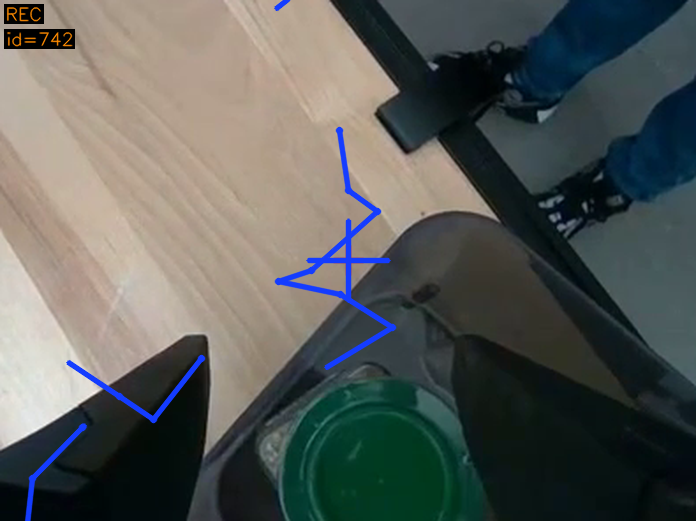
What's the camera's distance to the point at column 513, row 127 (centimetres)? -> 124.9
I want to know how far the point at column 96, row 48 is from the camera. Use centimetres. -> 24.9
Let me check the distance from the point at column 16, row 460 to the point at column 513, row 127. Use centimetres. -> 128.5
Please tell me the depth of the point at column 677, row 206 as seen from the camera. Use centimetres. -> 129.3
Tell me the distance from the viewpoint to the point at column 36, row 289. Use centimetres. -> 21.9
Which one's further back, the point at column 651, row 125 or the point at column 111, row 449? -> point at column 651, row 125
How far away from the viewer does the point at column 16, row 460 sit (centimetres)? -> 5.6
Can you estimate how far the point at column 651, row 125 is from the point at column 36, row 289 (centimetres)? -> 114.2
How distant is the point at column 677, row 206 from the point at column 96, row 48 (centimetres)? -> 131.7
